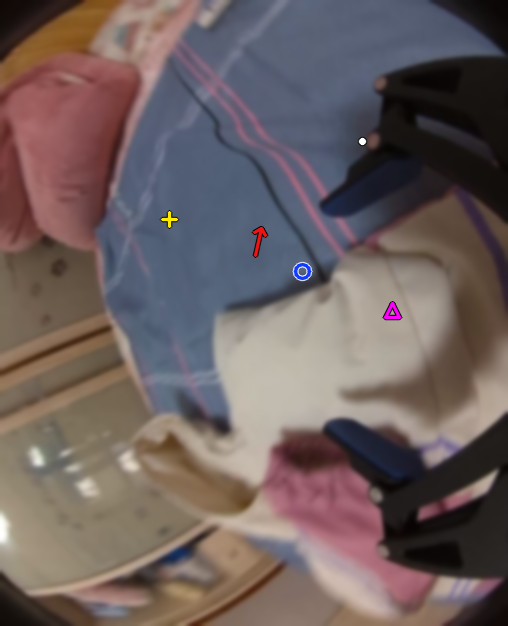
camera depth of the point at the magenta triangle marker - 10 cm.
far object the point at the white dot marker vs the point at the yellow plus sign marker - The point at the yellow plus sign marker.
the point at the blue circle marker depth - 19 cm.
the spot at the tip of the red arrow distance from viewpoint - 20 cm.
